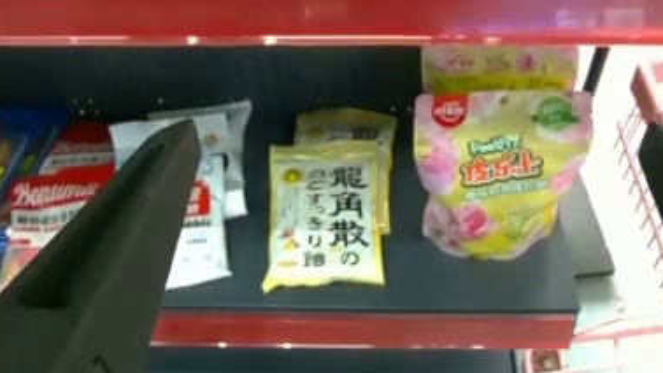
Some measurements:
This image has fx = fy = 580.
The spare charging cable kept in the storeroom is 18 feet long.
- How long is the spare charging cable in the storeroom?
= 18 feet
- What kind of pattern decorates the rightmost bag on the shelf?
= It is decorated with pink flowers.
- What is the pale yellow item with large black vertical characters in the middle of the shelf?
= It is a bag of Japanese throat candy.
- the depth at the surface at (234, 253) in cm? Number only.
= 69.1
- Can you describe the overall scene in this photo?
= Several packaged snacks or sweets stand on a dark store shelf with red edging. A dark gripper finger reaches in from the lower left, and part of a pinkish-red wire rack shows at the right.
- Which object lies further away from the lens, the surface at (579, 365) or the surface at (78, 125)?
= surface at (579, 365)
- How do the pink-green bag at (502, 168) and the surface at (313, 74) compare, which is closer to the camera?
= pink-green bag at (502, 168)
